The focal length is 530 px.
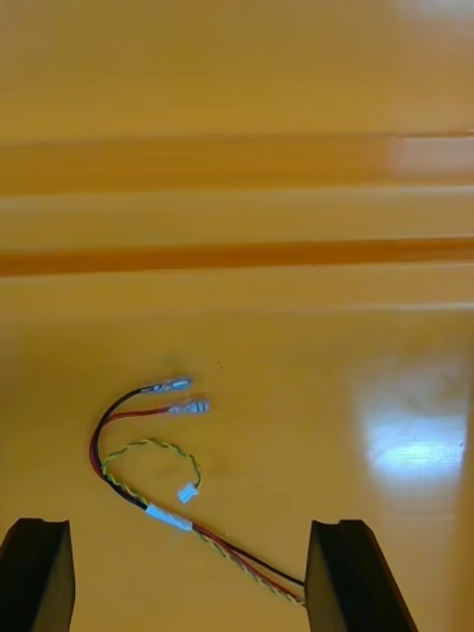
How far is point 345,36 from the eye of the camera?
0.581 feet

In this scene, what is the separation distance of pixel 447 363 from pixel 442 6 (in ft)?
0.46

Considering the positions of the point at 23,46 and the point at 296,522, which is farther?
the point at 296,522

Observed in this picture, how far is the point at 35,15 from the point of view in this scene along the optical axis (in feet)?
0.54

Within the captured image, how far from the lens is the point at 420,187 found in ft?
0.45

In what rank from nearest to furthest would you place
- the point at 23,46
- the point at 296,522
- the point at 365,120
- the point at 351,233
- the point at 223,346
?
the point at 351,233
the point at 23,46
the point at 365,120
the point at 223,346
the point at 296,522

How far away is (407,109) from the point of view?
0.19 meters

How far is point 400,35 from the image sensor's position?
0.18 meters

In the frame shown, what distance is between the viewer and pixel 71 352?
221 millimetres

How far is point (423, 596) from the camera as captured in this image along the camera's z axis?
11.74 inches

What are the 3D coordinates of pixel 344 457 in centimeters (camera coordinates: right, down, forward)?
(4.9, 6.5, 25.5)

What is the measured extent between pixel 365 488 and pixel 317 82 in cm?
18.5

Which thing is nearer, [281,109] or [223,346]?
[281,109]

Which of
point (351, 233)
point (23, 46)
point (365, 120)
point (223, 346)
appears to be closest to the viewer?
point (351, 233)

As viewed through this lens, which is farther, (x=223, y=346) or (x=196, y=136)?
(x=223, y=346)

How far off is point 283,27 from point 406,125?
0.06 metres

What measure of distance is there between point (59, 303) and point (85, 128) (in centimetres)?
7.4

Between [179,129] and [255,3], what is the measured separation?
0.160 ft

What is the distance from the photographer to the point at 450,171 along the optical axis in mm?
151

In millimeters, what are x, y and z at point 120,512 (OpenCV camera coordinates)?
(-57, 95, 260)

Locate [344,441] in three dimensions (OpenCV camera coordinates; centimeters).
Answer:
(4.8, 5.7, 25.1)

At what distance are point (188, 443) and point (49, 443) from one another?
64mm

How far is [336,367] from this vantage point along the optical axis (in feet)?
0.77
